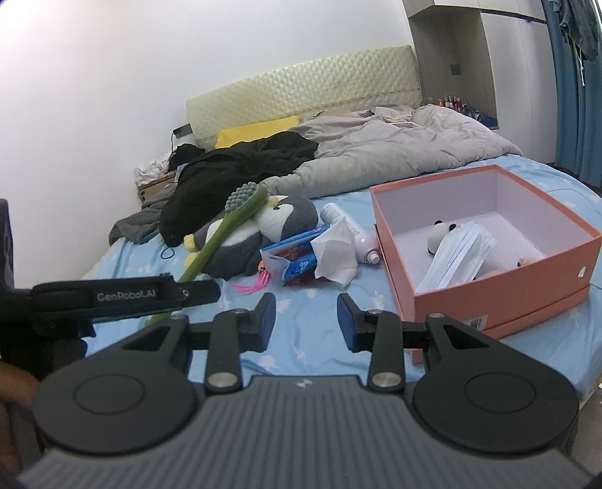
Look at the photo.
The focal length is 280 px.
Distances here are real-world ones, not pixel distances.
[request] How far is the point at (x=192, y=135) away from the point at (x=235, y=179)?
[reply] 1.66 meters
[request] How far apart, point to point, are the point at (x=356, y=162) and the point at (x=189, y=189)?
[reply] 0.52 meters
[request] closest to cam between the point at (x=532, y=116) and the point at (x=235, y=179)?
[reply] the point at (x=235, y=179)
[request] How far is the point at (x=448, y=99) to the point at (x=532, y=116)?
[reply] 0.72 meters
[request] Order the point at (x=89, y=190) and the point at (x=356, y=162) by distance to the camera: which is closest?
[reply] the point at (x=356, y=162)
